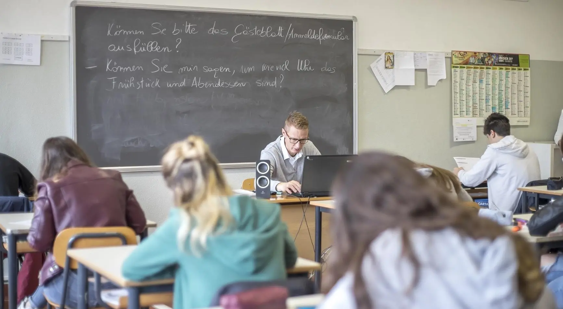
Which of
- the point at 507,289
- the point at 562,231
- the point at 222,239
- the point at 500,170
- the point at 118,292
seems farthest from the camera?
the point at 500,170

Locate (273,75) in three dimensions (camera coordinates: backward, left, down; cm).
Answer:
(-547, 8, -73)

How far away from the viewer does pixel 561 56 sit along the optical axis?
6.82 meters

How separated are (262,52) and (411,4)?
5.66 ft

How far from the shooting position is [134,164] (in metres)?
5.05

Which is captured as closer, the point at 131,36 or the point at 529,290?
the point at 529,290

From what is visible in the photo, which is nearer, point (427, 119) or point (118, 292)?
point (118, 292)

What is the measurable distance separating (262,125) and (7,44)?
2.19m

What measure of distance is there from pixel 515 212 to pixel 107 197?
3925mm

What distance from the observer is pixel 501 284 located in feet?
3.74

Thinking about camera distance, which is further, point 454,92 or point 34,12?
point 454,92

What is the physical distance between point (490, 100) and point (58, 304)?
5033 millimetres

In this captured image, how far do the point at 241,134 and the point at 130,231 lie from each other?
2717 millimetres

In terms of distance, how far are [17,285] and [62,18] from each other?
2.13 metres

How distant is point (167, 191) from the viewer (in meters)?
5.27

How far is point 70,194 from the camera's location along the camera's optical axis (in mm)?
2842

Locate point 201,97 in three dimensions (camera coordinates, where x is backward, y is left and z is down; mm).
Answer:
(-5223, 697, -496)

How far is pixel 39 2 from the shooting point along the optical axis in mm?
4699

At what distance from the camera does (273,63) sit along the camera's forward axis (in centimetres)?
547

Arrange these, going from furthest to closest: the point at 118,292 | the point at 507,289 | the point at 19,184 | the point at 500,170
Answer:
the point at 500,170 → the point at 19,184 → the point at 118,292 → the point at 507,289

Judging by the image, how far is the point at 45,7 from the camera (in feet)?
15.5

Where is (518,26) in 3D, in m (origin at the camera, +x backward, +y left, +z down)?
(-6.59, -2.60, -1.41)

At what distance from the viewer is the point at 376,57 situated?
588cm
